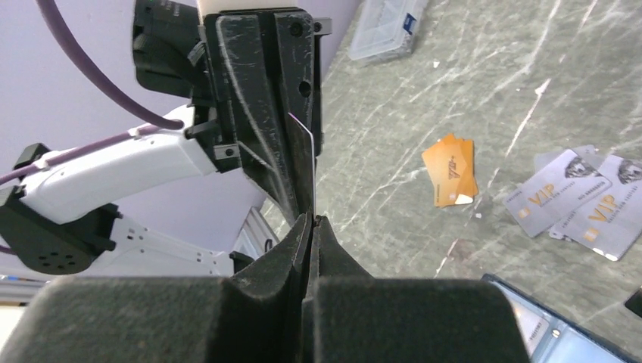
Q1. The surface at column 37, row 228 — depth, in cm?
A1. ~32.0 cm

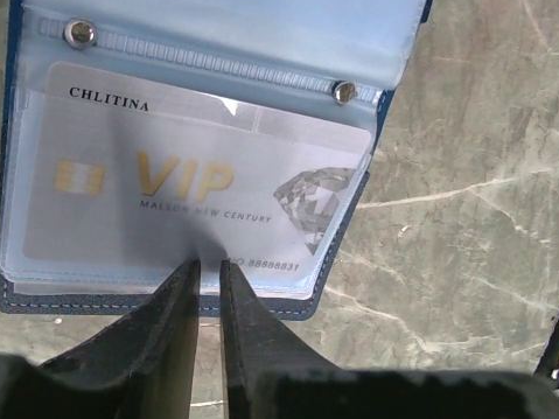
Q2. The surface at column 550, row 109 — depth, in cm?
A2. ~17.9 cm

